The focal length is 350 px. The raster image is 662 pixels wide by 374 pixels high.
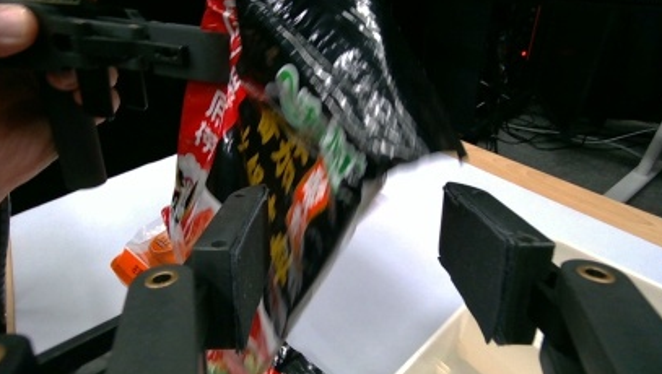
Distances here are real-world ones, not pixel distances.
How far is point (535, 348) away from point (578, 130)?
1.93 meters

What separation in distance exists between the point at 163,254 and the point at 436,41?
5.057ft

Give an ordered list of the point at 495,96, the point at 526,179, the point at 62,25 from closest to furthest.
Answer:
the point at 62,25
the point at 526,179
the point at 495,96

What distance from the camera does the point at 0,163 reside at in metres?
0.20

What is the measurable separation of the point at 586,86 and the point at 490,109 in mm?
442

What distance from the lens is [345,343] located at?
0.28 m

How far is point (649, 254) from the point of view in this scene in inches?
12.93

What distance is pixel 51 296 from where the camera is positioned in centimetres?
34.5

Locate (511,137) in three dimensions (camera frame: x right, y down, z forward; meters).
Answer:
(0.903, -0.249, 1.773)

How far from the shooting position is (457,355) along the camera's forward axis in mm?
257

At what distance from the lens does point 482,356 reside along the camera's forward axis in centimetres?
24.3

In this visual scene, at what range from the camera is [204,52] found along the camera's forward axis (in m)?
0.17

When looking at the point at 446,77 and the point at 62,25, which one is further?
the point at 446,77

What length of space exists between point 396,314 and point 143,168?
42.7 cm

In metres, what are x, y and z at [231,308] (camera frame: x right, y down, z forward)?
(-0.019, 0.024, 0.069)

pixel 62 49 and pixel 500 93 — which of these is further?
pixel 500 93

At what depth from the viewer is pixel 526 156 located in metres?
1.64

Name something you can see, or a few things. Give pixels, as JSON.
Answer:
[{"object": "packet", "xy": [308, 111]}]
